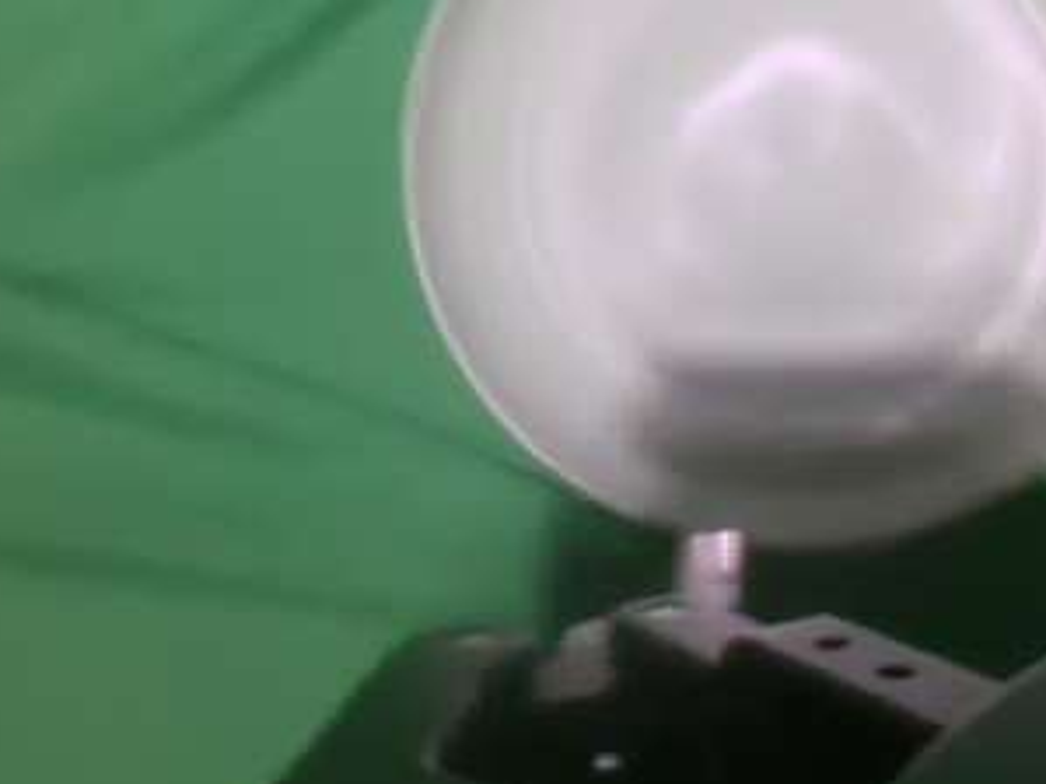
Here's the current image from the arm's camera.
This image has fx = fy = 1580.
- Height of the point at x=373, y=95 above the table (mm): 0
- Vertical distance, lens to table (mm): 418
